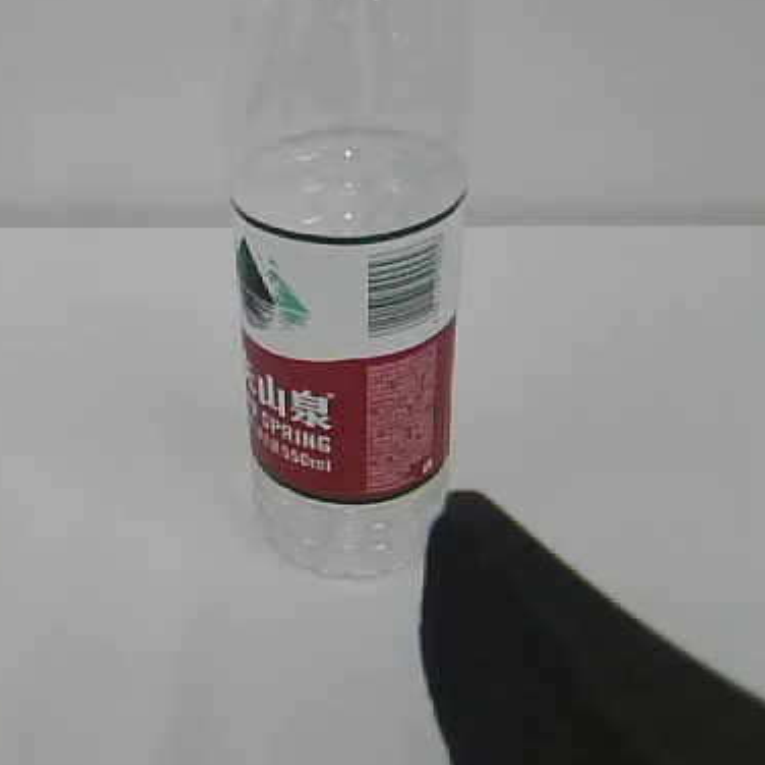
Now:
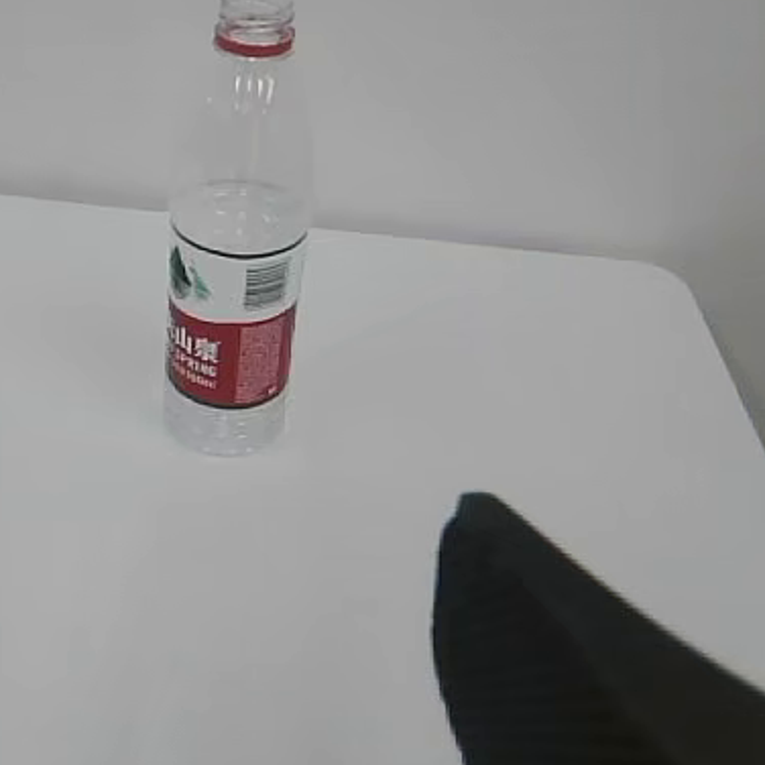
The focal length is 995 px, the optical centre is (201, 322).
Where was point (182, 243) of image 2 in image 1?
[251, 230]
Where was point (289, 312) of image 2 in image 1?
[446, 334]
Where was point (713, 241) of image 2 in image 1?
out of view
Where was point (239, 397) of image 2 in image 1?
[372, 483]
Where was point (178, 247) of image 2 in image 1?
[246, 239]
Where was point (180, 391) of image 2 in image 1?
[275, 479]
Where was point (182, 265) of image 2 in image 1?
[256, 271]
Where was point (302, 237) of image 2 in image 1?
[458, 199]
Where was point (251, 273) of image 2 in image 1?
[375, 269]
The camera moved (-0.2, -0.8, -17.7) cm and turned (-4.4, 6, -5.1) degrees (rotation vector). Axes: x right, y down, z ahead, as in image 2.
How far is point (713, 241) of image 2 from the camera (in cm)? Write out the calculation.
Same point in image 1: out of view, so can't triangulate
Estimated depth ≈ 67.0 cm
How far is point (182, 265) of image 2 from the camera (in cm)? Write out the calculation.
Same point in image 1: (256, 271)
Lens distortion: small
Corrected for the turn = (256, 271) rotated by (4.4, -6, 5.1) degrees = (160, 195)
Shift in y = 195 − 265 = -70 px
Pixels from centre = 195 − 322 = -127 px
Depth = (focal length × move down − pixels from centre × move ahead) ÷ shift = (995 × (-0.8) − (-127) × (-17.7)) ÷ (-70) = (-796 − 2247.9) ÷ (-70) = -3043.9 ÷ (-70) = 43.5 cm
